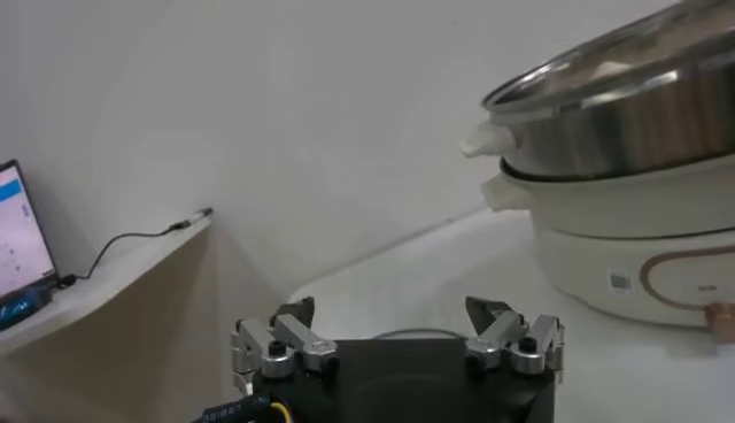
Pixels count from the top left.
the point at x=442, y=194 distance from viewpoint ... 72 cm.
the point at x=538, y=300 depth value ... 42 cm.
closest to lens, the point at x=348, y=178 or the point at x=425, y=312 ... The point at x=425, y=312.
the point at x=427, y=167 z-depth ... 71 cm.
the point at x=538, y=300 → the point at x=442, y=194 length ... 34 cm.
front-most of the point at x=521, y=61, the point at x=626, y=378 ... The point at x=626, y=378.
the point at x=348, y=178 → the point at x=521, y=61 length ... 37 cm.
